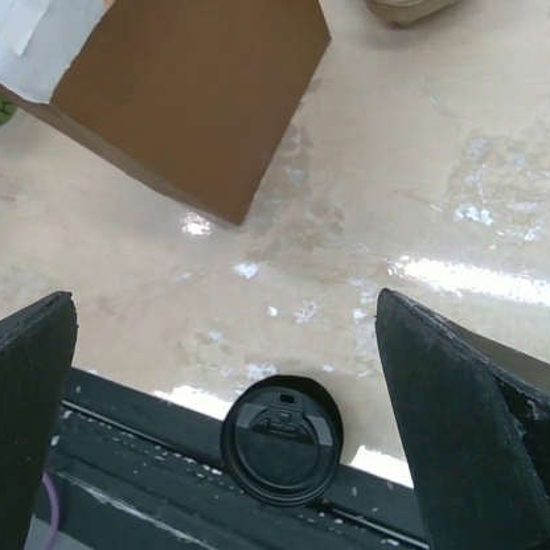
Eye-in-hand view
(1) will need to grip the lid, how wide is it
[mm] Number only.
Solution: 93
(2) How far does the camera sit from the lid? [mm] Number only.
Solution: 404
